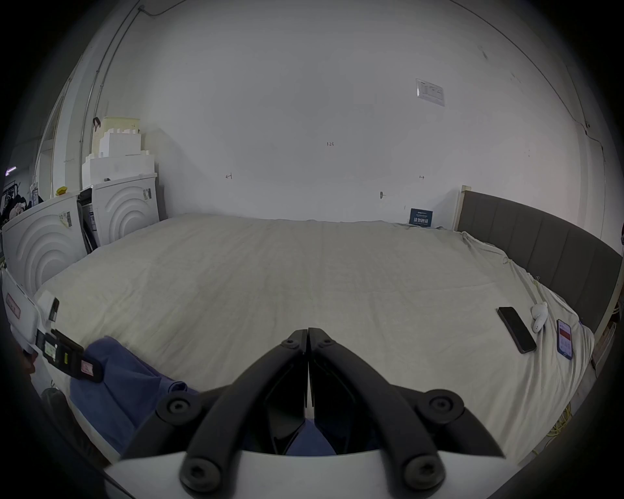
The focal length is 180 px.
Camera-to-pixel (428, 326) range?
30.6 cm

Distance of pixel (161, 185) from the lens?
109.4 cm

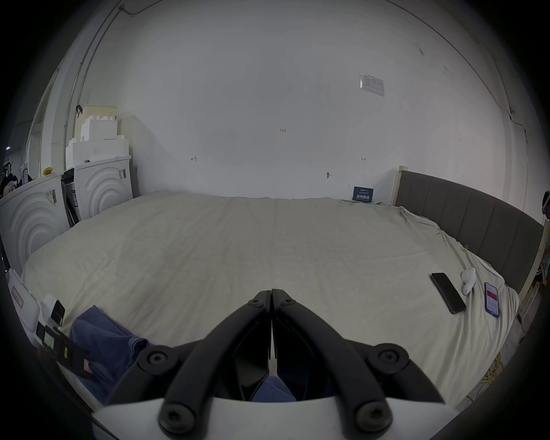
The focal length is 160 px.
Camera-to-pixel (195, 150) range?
103.6 cm

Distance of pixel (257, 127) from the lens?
98.5 cm

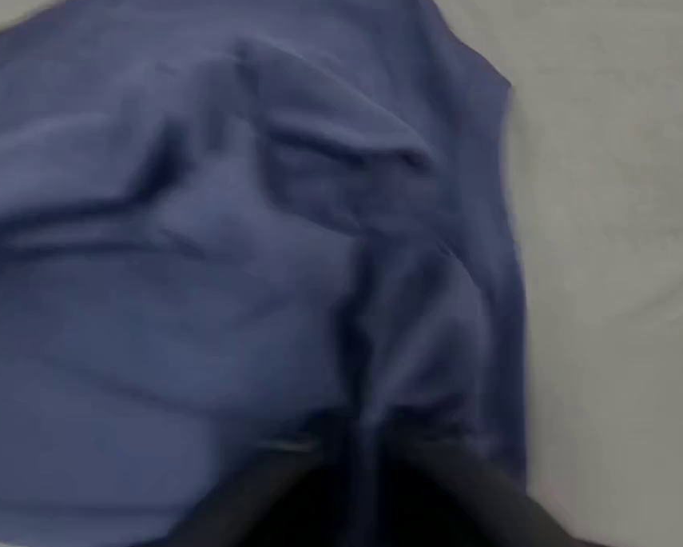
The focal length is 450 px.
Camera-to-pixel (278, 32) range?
20.2 cm

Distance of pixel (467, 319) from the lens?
12.5 cm

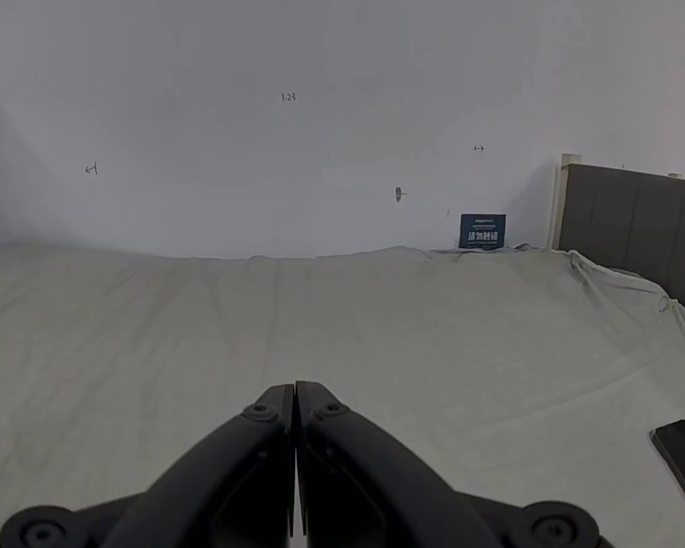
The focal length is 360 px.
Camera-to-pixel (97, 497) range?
25.0 cm

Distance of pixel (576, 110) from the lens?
107.5 cm

